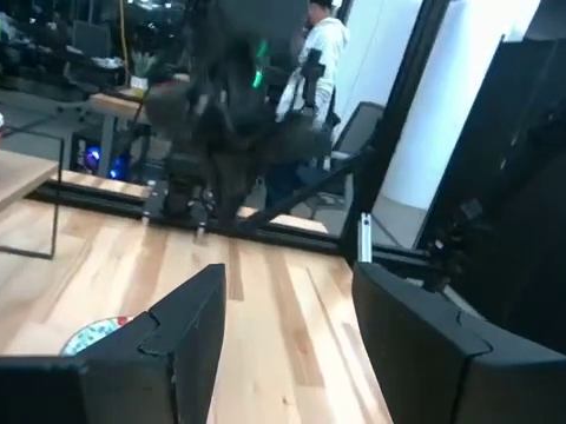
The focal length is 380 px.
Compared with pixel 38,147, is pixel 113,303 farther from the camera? no
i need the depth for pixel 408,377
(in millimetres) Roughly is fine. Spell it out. seventy-eight millimetres
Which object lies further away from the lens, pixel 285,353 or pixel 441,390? pixel 285,353
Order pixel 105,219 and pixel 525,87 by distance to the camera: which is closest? pixel 105,219
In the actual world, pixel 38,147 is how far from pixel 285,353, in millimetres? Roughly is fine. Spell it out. three thousand four hundred forty-seven millimetres
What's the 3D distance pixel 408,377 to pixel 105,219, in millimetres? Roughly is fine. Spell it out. seven hundred three millimetres
